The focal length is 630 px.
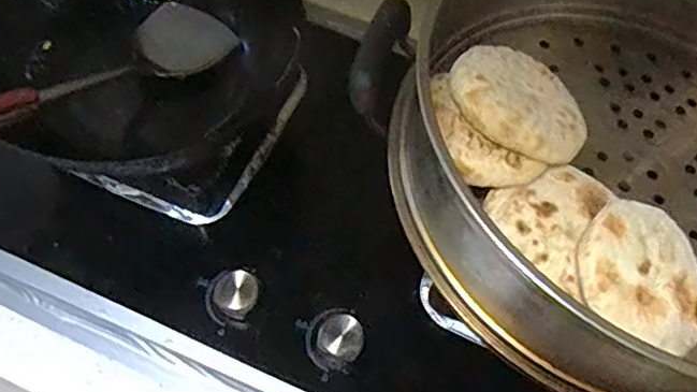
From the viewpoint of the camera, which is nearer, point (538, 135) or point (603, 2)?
point (538, 135)

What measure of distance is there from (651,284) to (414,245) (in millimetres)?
150

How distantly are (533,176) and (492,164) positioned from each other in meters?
0.035

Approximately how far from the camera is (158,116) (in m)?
0.616

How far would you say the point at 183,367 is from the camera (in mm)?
548

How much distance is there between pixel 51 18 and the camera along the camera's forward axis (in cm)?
59.3

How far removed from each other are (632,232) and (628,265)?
2.5 centimetres

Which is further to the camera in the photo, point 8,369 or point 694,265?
point 8,369

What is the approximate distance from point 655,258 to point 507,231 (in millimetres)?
93

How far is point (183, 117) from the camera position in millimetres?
615

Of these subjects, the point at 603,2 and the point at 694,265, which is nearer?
the point at 694,265

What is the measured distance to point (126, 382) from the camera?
53.9 centimetres

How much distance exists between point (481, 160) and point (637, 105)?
17.7cm

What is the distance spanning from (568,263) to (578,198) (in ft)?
0.166

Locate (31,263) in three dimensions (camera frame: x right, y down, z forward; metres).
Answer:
(-0.305, 0.065, 0.597)

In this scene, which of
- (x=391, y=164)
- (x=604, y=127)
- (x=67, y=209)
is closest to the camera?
(x=391, y=164)

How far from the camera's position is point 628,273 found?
1.297 feet

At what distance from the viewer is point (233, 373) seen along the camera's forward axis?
54.7 cm

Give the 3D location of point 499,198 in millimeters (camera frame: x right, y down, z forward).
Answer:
(103, 1, 434)

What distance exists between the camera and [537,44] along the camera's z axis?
0.538 meters

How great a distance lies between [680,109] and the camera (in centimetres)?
52.6

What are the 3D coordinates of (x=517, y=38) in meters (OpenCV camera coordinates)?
(0.143, -0.134, 0.541)

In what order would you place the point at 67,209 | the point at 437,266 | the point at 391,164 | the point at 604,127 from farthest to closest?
the point at 67,209 > the point at 604,127 > the point at 391,164 > the point at 437,266
